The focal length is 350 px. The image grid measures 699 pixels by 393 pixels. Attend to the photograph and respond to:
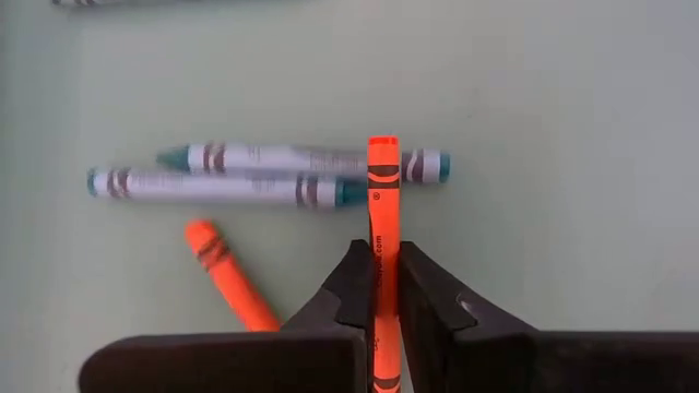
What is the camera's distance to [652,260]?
0.353ft

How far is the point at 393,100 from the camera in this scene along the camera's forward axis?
112 millimetres

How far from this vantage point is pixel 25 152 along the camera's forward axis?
0.117m

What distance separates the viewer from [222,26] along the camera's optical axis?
115mm

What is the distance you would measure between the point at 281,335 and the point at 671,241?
127 mm

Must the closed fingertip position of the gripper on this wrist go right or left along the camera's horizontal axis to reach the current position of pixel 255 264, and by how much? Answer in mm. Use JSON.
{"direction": "left", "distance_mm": 41}

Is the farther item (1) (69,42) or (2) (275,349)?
(1) (69,42)

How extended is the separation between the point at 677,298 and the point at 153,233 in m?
0.166

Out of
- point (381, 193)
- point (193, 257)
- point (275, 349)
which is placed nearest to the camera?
point (275, 349)

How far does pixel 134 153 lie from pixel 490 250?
0.118 m

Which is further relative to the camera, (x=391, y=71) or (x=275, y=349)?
(x=391, y=71)

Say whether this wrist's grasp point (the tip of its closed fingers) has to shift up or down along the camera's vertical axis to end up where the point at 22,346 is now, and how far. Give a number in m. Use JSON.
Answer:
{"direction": "down", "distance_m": 0.030}

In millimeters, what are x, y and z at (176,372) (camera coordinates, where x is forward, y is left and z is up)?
(36, 18, -18)

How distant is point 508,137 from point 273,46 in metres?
0.080

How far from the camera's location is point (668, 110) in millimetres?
107

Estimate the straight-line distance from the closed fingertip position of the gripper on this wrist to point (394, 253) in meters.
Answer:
0.014

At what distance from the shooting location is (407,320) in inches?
3.30

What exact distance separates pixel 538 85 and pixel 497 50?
0.017m

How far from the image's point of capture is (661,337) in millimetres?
35

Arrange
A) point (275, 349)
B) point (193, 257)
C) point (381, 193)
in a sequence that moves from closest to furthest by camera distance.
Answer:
point (275, 349) → point (381, 193) → point (193, 257)

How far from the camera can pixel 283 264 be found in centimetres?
11.3

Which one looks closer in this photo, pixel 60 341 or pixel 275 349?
pixel 275 349

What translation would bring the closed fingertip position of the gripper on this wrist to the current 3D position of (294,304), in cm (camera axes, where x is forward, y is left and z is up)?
(0.3, 2.9, -1.4)

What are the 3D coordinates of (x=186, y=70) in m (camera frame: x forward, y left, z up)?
(0.115, 0.054, 0.043)

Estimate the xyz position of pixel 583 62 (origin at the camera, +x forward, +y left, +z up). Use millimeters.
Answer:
(109, -72, 43)

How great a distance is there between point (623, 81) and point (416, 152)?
0.068 m

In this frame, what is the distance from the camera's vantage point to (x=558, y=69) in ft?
0.358
